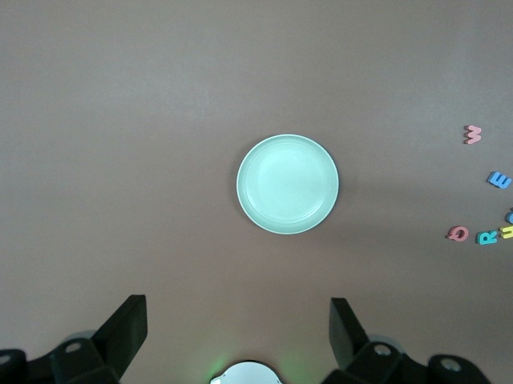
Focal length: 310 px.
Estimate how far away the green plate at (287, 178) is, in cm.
60.8
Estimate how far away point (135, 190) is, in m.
0.649
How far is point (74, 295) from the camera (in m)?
0.704
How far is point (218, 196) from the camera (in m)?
0.646
